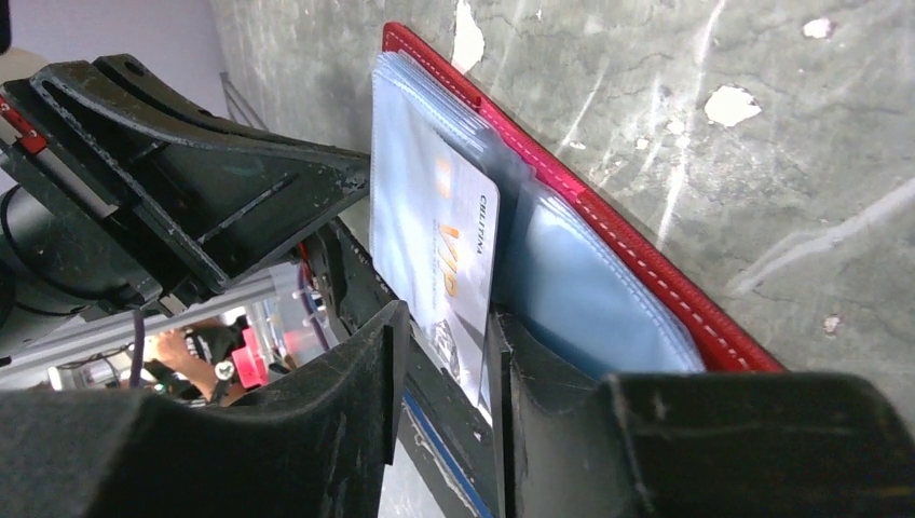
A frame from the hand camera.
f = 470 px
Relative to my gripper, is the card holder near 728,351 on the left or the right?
right
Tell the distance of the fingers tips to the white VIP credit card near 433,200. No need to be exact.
0.04 m
